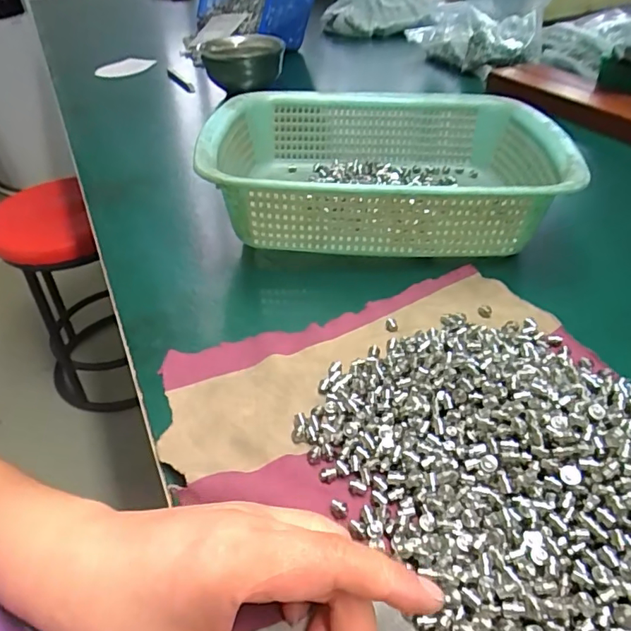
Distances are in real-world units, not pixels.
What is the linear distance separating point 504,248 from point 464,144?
0.176 metres

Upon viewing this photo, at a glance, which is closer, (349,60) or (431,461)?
(431,461)

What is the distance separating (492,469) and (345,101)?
39.2 cm

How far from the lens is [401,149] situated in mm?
529

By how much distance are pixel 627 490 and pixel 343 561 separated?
0.143 meters

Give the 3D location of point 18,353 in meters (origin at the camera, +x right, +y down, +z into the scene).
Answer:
(-1.245, 0.161, 2.107)

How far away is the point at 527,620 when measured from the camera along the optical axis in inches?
7.91

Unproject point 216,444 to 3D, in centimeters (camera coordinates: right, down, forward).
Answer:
(-5.6, 7.2, 28.2)

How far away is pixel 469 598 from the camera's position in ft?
0.685

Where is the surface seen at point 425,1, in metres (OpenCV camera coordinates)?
(0.226, -0.643, 1.027)

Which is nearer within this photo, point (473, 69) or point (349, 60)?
point (473, 69)

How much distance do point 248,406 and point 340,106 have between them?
339 mm

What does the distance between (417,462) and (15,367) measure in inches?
89.90

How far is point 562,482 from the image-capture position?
9.34 inches

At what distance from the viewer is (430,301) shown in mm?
376

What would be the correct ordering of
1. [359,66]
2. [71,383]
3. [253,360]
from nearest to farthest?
1. [253,360]
2. [359,66]
3. [71,383]

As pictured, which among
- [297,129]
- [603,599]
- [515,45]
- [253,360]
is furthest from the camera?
[515,45]

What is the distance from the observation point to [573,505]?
9.23 inches

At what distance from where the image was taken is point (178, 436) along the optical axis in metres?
0.287

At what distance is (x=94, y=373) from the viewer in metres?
1.224

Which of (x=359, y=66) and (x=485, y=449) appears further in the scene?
(x=359, y=66)

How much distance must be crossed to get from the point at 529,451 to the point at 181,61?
108.3 cm

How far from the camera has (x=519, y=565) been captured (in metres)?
0.223
